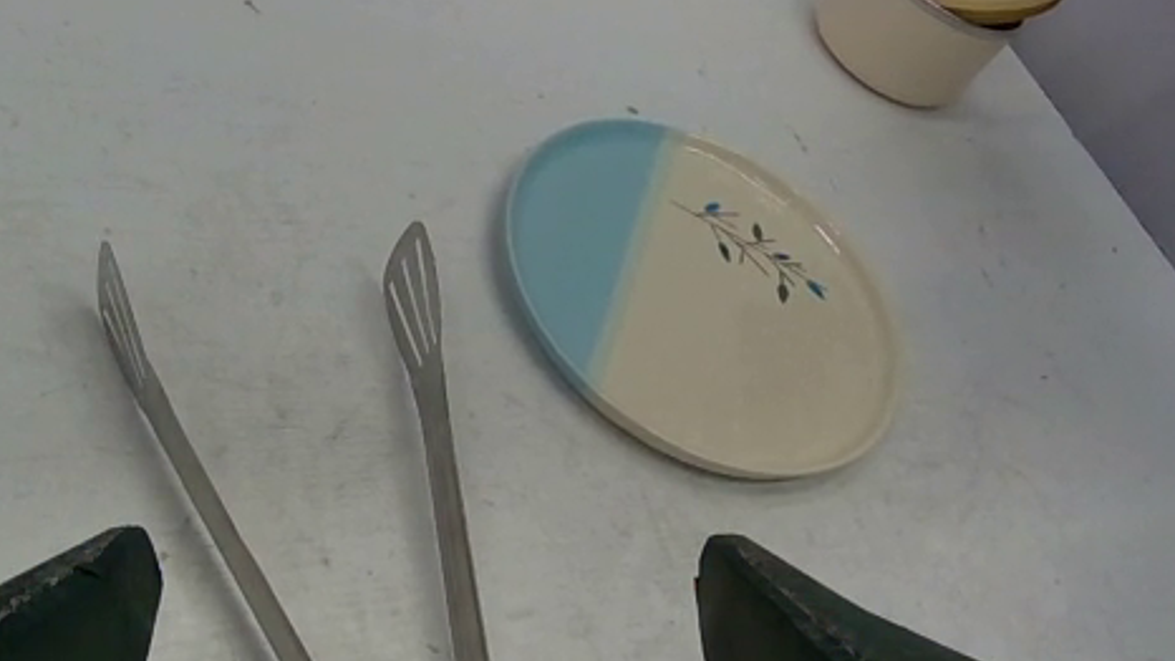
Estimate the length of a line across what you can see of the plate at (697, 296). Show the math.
Physical size ≈ 20.6 cm
Opposite edges: (516, 180), (886, 426)
Size in the image = √((886 − 516)² + (426 − 180)²) = 444 px
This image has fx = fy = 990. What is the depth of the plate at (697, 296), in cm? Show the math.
Distance = focal length × physical size ÷ size in the image = 990 × 20.6 ÷ 444 = 45.9 cm
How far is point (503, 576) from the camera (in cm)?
36.2
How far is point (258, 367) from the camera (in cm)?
37.3
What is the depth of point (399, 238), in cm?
43.0
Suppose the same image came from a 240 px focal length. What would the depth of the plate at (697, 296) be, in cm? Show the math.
Distance = focal length × physical size ÷ size in the image = 240 × 20.6 ÷ 444 = 11.1 cm
